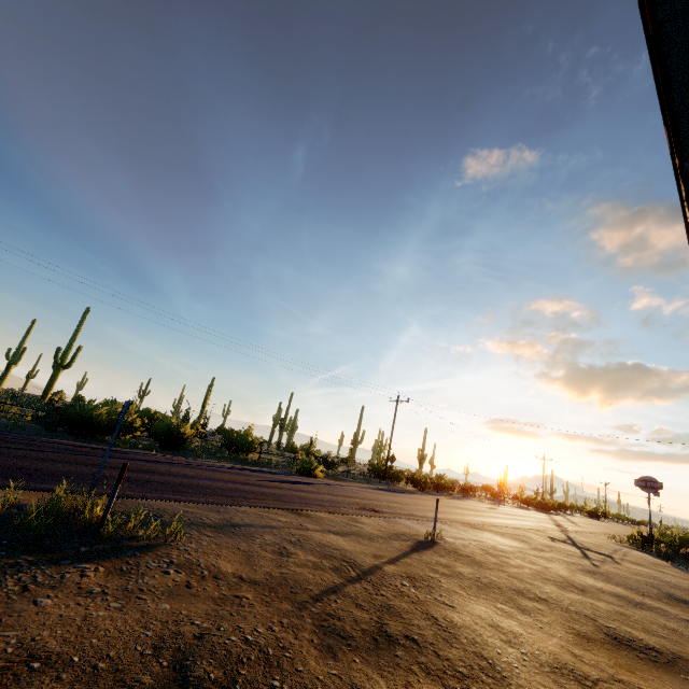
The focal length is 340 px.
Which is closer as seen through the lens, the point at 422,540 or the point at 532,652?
the point at 532,652

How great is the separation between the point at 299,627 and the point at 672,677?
557 centimetres

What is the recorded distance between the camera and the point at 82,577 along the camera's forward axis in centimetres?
362

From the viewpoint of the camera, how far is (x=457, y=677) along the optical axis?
11.6 feet

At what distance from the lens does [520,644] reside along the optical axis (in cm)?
459

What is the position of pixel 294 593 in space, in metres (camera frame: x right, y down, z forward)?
(-0.65, 3.22, 4.46)

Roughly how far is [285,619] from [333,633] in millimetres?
537

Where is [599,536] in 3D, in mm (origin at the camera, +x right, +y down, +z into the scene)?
(18858, 14233, 25516)

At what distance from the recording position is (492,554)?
9.79m

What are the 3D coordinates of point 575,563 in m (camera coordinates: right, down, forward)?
(7.67, 7.27, 11.44)

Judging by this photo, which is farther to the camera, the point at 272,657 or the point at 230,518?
the point at 230,518

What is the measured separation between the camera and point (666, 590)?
1072cm

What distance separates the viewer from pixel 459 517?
1633cm

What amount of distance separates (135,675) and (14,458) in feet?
26.8

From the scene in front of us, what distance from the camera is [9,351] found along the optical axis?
1818 inches

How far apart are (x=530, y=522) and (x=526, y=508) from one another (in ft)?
88.3

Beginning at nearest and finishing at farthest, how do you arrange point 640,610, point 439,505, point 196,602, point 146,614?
point 146,614 → point 196,602 → point 640,610 → point 439,505

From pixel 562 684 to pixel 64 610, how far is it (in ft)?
17.2

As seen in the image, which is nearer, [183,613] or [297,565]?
[183,613]

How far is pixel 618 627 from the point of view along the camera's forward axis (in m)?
6.28

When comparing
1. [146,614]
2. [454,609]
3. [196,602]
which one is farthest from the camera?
[454,609]

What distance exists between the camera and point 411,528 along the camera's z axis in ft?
36.0

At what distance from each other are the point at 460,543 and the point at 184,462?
1085 centimetres
